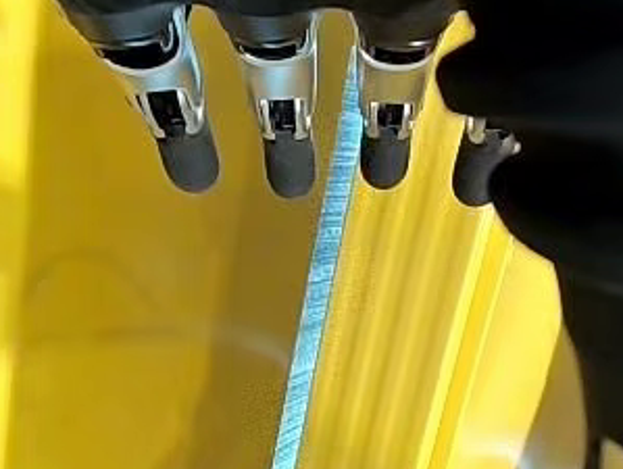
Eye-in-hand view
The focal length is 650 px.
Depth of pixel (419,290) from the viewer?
20.8 cm
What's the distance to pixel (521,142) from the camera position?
6.3 cm
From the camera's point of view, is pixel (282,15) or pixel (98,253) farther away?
pixel (98,253)
